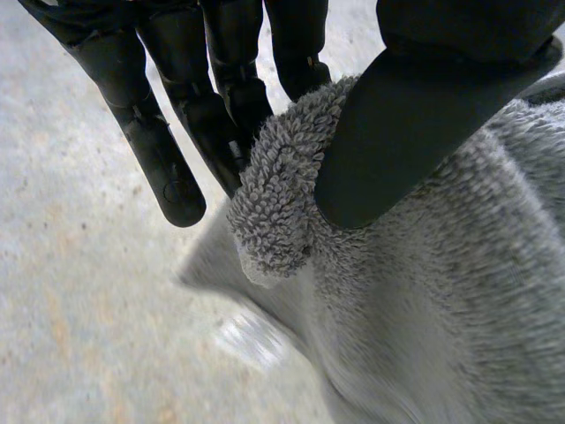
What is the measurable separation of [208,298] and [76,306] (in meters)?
0.202

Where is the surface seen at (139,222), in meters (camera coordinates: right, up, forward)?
(-0.251, -0.013, 0.605)

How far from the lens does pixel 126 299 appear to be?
545mm

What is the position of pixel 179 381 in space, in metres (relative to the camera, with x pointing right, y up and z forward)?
(-0.150, -0.241, 0.499)

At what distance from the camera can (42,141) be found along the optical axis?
2.163 feet

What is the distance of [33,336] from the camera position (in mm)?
509

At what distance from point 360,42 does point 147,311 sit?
776 millimetres

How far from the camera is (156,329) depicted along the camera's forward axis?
528 mm

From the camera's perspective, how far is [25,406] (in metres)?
0.469

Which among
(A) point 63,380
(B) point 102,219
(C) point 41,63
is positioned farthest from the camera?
(C) point 41,63

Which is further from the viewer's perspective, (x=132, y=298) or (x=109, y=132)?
(x=109, y=132)

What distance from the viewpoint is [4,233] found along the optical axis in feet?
1.882

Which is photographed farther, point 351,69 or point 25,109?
point 351,69

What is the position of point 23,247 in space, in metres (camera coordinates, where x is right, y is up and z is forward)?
(-0.429, -0.054, 0.566)

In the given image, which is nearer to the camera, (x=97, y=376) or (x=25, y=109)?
(x=97, y=376)

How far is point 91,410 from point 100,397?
1.8cm

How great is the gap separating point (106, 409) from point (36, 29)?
0.822 m

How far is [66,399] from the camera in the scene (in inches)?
18.76

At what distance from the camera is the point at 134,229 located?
1.963ft

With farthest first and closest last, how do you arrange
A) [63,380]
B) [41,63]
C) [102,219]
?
[41,63], [102,219], [63,380]

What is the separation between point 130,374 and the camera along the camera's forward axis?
1.630 feet

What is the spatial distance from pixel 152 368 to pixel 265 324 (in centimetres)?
17.7

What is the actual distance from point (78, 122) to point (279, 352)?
587mm
